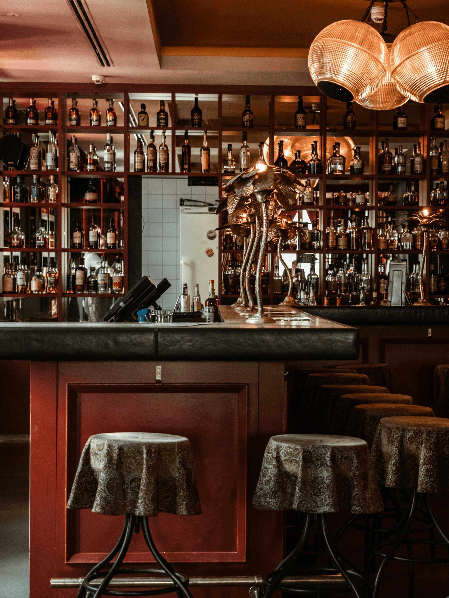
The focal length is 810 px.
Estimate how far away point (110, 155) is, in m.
7.223
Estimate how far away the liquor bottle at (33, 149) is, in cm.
720.3
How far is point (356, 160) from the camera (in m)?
7.406
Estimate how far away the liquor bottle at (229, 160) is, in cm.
742.6
